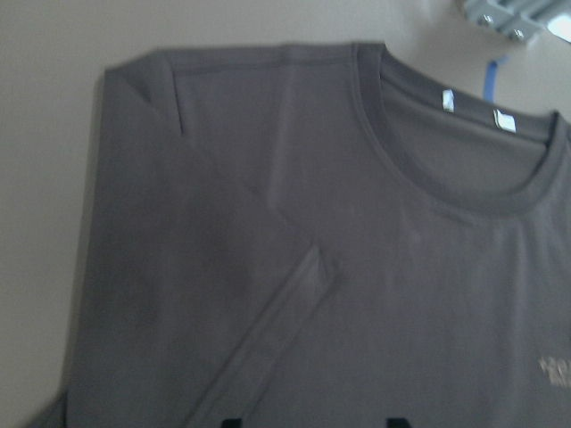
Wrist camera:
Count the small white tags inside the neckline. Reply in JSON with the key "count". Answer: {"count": 2}
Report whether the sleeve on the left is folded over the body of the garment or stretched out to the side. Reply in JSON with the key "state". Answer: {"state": "folded over the body"}
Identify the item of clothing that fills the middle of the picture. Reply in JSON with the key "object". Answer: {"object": "T-shirt"}
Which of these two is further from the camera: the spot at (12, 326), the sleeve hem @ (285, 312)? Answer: the sleeve hem @ (285, 312)
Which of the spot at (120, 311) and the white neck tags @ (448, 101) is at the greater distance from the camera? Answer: the white neck tags @ (448, 101)
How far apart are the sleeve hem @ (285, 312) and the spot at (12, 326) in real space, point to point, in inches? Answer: 5.4 in
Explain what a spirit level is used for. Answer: A spirit level is used to check whether a surface is perfectly horizontal or vertical.
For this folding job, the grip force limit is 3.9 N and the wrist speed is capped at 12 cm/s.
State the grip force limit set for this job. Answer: The grip force limit is 3.9 N.
